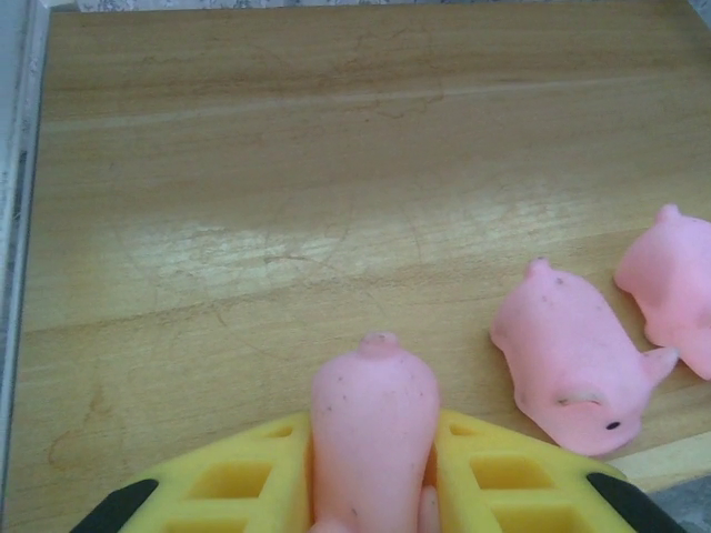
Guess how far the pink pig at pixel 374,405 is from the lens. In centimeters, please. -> 7.6 cm.
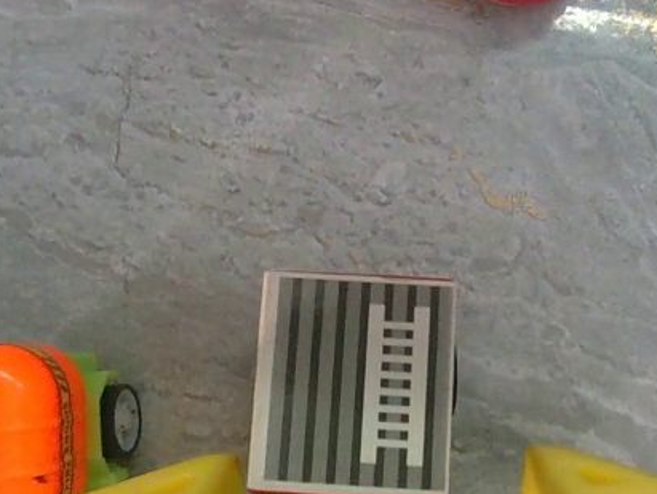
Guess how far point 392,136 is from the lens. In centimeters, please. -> 12.3 cm.
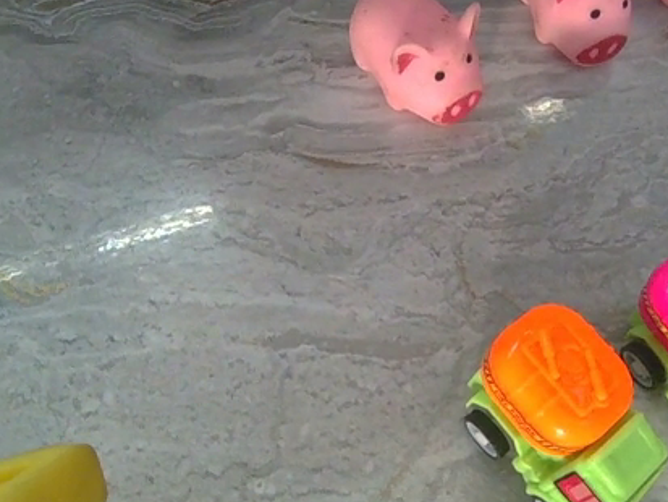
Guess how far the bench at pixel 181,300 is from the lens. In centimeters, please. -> 17.9 cm.
